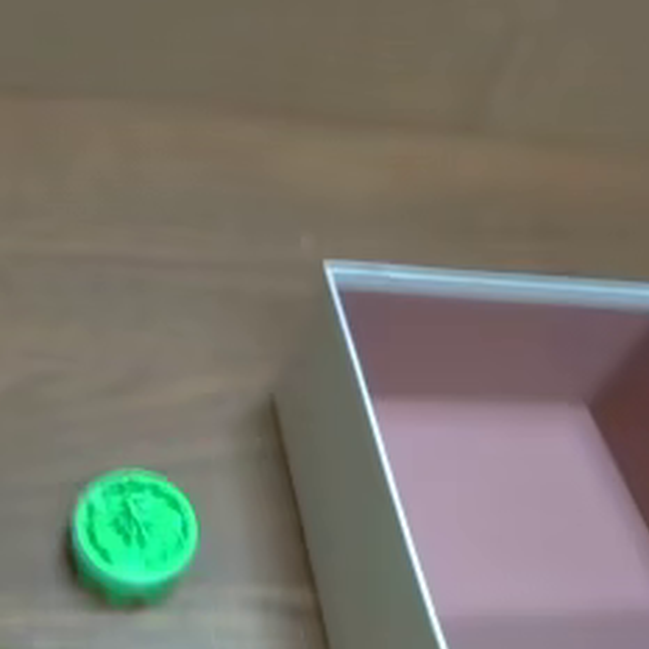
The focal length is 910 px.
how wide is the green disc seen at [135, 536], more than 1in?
yes
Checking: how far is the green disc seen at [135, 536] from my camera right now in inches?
about 14.6in
